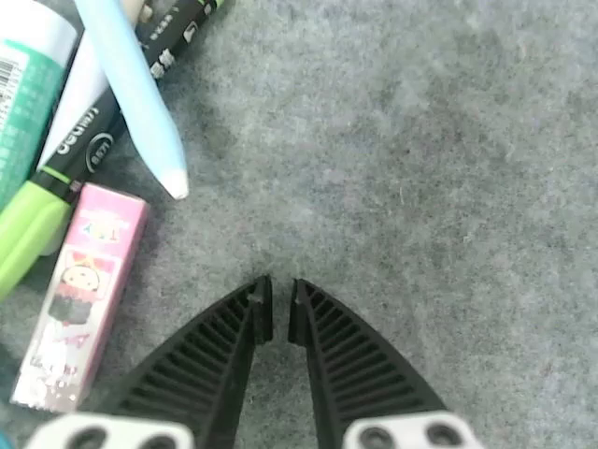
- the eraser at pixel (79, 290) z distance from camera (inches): 4.6
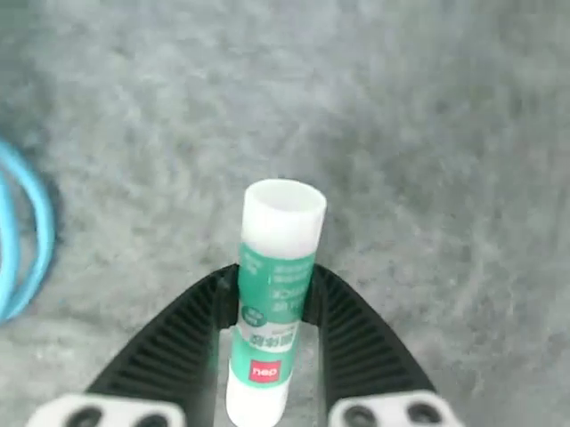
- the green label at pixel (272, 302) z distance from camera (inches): 4.9
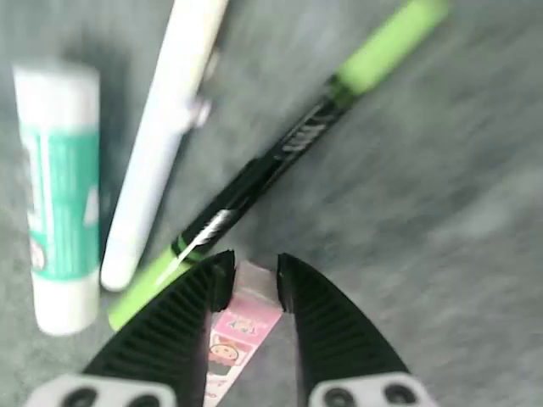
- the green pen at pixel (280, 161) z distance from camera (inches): 4.7
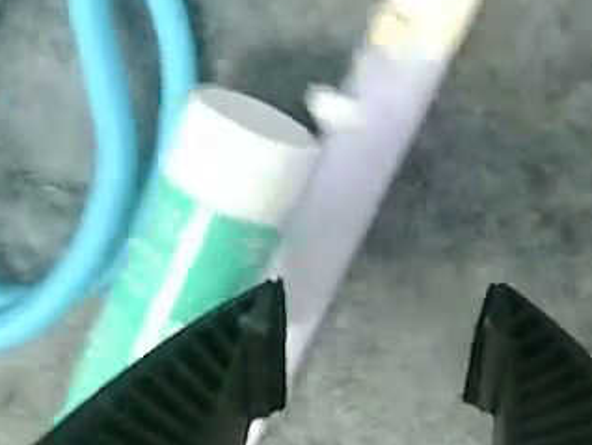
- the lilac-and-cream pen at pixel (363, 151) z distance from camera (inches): 5.2
